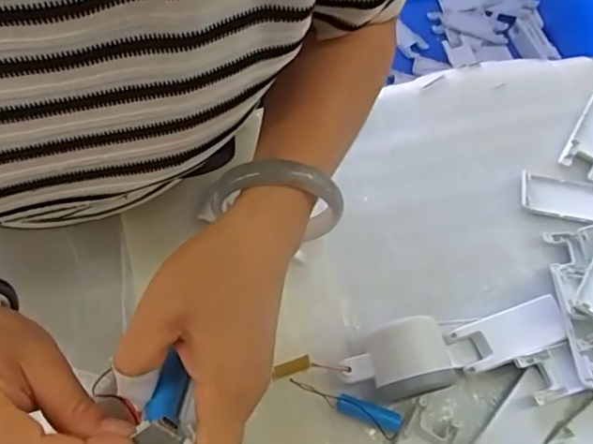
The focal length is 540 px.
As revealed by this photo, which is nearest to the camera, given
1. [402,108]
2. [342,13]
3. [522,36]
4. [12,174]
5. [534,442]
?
[12,174]

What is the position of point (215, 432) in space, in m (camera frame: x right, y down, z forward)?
(-0.035, 0.090, 0.228)

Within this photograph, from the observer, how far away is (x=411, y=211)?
50.7 cm

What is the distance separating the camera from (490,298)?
0.480m

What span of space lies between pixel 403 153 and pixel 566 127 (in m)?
0.171

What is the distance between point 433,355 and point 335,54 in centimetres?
23.1

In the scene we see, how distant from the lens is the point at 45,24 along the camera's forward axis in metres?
0.217

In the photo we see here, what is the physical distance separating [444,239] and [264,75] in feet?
0.905

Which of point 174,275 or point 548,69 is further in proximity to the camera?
point 548,69

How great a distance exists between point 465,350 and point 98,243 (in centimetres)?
33.0

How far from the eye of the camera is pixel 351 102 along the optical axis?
33.1cm

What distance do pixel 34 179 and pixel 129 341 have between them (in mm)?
108

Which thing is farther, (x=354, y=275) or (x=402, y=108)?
(x=402, y=108)

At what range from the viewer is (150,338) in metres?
0.237

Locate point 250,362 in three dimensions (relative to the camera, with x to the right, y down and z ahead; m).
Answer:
(-0.020, 0.063, 0.241)

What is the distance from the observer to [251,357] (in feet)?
0.793

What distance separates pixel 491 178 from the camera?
52.4cm

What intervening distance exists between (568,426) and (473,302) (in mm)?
117

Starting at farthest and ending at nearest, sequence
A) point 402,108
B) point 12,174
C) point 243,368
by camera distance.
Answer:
1. point 402,108
2. point 12,174
3. point 243,368

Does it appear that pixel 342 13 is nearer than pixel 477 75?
Yes

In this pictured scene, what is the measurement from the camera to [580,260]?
48.8 centimetres

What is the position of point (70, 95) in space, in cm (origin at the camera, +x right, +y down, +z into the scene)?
(-10.5, -5.9, 24.8)

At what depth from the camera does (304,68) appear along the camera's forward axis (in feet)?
1.071
